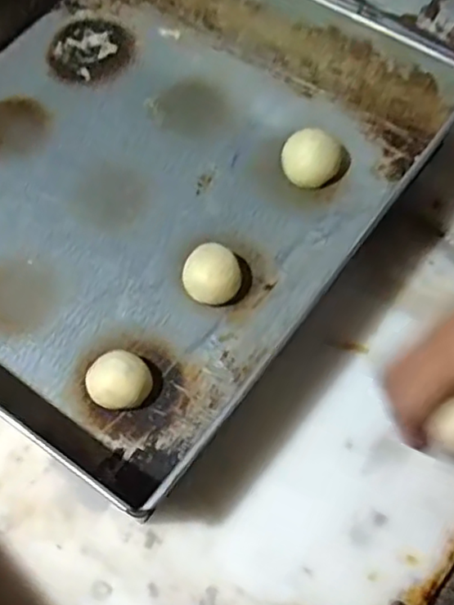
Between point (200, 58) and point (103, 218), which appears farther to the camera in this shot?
point (200, 58)

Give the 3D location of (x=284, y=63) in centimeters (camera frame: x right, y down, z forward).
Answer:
(4.4, -20.6, 59.6)

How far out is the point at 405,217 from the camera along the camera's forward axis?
1.809ft

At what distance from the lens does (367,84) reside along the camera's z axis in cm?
56.6

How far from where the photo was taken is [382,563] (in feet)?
1.322

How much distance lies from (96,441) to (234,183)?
0.836ft

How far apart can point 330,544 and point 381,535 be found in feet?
0.117

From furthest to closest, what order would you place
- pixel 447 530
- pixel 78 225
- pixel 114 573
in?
1. pixel 78 225
2. pixel 447 530
3. pixel 114 573

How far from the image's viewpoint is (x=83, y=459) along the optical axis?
412mm

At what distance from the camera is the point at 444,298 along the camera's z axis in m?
0.513

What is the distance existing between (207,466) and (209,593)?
8.6 cm

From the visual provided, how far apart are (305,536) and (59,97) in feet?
1.473

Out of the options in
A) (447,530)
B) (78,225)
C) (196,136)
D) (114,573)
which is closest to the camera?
(114,573)

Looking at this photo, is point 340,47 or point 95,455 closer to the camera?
point 95,455

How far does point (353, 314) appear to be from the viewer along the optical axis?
505 mm

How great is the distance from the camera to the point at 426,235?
1.793 ft

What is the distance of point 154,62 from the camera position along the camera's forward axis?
0.618 metres

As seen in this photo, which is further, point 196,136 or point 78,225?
point 196,136

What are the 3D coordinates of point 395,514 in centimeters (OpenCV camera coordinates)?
(11.3, 14.8, 42.1)

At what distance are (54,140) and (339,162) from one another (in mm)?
249

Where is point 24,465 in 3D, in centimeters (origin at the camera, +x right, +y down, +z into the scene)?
(-14.6, 11.8, 40.7)

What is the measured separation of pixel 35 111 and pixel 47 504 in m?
0.369

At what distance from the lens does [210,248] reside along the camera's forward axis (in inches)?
18.95
